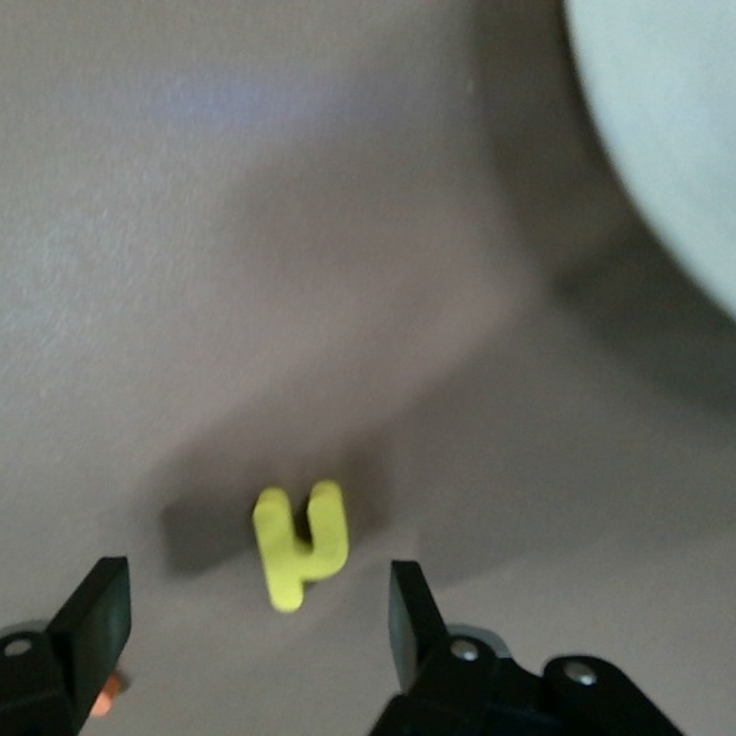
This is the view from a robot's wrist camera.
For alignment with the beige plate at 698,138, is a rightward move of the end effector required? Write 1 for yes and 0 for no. 1
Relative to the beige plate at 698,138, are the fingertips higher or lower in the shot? lower
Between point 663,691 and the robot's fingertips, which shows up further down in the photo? point 663,691
